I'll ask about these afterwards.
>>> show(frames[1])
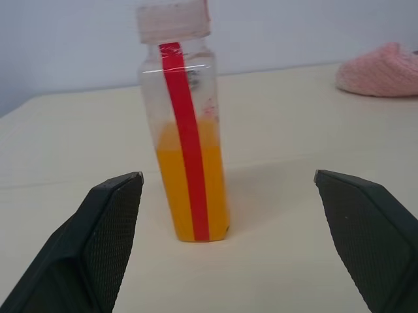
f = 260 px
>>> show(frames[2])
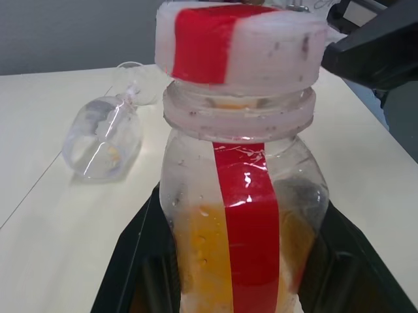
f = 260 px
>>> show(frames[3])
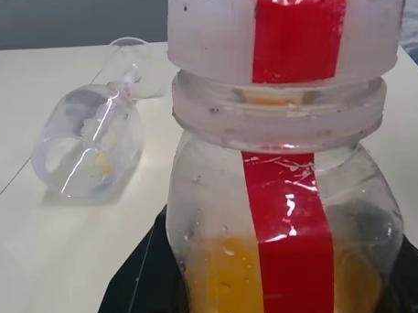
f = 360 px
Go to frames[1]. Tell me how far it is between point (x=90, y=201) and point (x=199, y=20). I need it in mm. Somewhere around 107 millimeters.
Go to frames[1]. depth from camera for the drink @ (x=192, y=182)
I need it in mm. It's about 170 millimeters away.
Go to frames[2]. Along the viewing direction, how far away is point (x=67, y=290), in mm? Depth: 185 millimeters.
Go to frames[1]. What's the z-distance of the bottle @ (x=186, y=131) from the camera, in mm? The camera is 152 millimeters from the bottle @ (x=186, y=131).
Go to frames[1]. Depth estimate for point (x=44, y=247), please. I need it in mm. The camera is 61 millimeters from point (x=44, y=247).
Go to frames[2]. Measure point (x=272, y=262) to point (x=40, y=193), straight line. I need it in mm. approx 283 millimeters
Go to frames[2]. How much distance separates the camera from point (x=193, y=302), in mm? Looks like 71 millimeters.
